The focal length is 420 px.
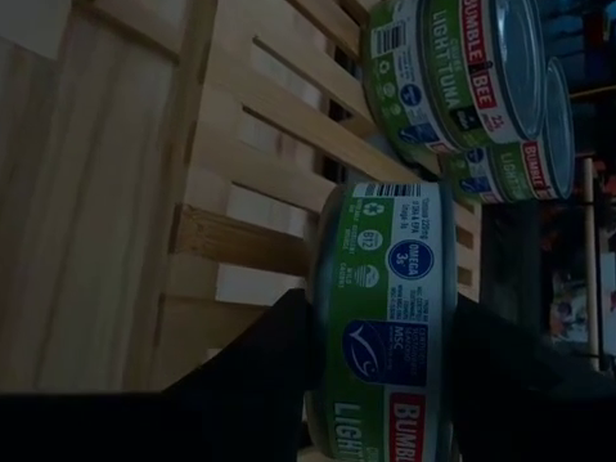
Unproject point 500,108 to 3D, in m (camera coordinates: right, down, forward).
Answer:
(0.080, -0.051, 0.170)

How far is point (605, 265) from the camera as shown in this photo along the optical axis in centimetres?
223.8

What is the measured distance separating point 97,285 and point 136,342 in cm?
16.6

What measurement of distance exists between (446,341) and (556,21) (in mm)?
3623

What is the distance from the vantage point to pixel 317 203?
173 millimetres

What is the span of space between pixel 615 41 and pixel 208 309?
322.0 centimetres

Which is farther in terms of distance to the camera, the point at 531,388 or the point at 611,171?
the point at 611,171

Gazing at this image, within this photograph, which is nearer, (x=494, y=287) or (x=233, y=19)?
(x=233, y=19)

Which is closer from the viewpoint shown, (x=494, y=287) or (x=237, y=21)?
(x=237, y=21)

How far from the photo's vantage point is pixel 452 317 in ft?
0.280

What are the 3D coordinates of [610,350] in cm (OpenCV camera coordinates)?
(165.5, 65.6, 218.4)

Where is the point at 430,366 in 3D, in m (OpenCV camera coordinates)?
(0.025, 0.028, 0.084)

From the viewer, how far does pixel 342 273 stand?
0.293 ft

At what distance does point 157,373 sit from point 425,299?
0.079 m

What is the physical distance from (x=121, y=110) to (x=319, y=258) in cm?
24.6

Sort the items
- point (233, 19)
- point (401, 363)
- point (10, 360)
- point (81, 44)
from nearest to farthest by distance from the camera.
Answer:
point (401, 363), point (233, 19), point (10, 360), point (81, 44)

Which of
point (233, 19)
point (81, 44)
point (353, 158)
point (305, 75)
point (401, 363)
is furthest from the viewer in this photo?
point (81, 44)

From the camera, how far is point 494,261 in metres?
2.316

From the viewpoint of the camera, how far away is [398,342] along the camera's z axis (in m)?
0.084

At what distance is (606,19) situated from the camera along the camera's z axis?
267.1 centimetres

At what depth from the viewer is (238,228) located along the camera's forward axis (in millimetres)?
141

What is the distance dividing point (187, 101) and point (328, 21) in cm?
8.5

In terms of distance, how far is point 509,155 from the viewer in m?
0.231
